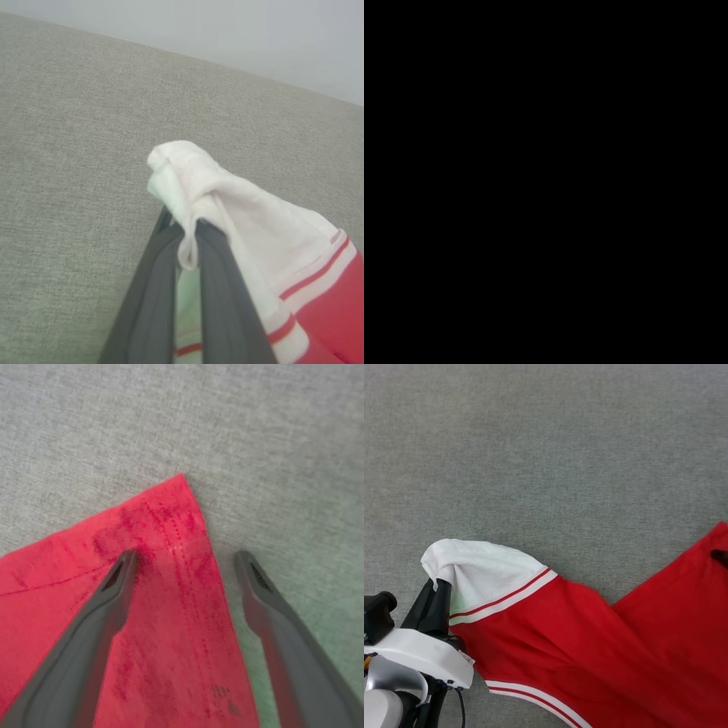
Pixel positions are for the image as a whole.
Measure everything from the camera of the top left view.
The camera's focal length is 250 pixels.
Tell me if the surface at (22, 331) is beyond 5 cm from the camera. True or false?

true

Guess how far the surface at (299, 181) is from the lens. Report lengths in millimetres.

I'd say 220 mm.

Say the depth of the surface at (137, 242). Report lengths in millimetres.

155 mm from the camera.

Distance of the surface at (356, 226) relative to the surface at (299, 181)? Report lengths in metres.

0.062 m

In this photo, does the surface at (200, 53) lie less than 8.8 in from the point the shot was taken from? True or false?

false

